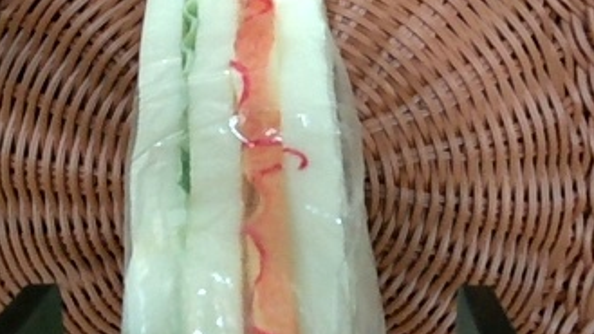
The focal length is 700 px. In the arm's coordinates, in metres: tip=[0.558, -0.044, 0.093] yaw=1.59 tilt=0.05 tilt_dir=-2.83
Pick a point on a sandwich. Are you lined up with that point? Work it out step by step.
Sandwich: pixel (250, 212)
Going straight down, the gripper lands at: (265, 300)
Offset right in the image ≈ -0.003 m
Offset up in the image ≈ 0.025 m
Image right, in the arm's axes = (cos(yaw), sin(yaw)) = (cos(1.59), sin(1.59)) = (-0.019, 1.000)
Image up, in the arm's axes = (-sin(yaw), cos(yaw)) = (-1.000, -0.019)
Move = offset right × image right + offset up × image up = -0.003 × (-0.019, 1.000) + 0.025 × (-1.000, -0.019) = (-0.025, -0.003) m
Target = tip + move = (0.558, -0.044) + (-0.025, -0.003) = (0.533, -0.047) m
Length of the move = √((-0.025)² + (-0.003)²) = 0.025 m
Lined up (within 0.02 m)? 0.025 ≥ 0.02, so no
